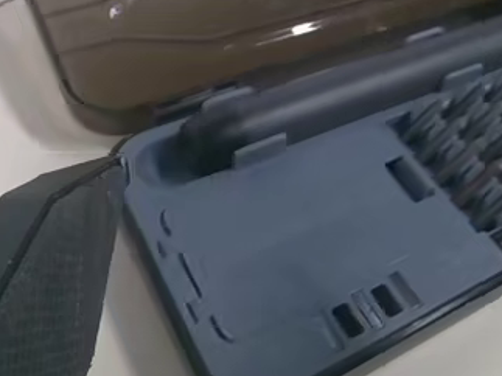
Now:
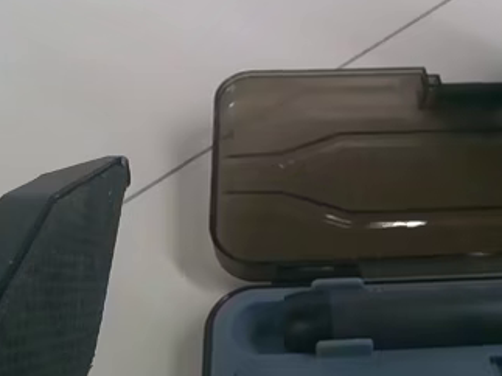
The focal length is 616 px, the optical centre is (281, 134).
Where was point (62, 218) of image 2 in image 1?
on the gripper
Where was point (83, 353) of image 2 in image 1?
on the gripper
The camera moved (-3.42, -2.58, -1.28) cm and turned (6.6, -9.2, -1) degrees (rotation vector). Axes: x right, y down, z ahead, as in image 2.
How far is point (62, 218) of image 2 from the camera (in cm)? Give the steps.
Same point in image 1: it moves with the camera, so can't triangulate
Depth: about 7.5 cm
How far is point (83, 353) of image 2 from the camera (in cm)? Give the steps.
Same point in image 1: it moves with the camera, so can't triangulate
Depth: about 7.9 cm
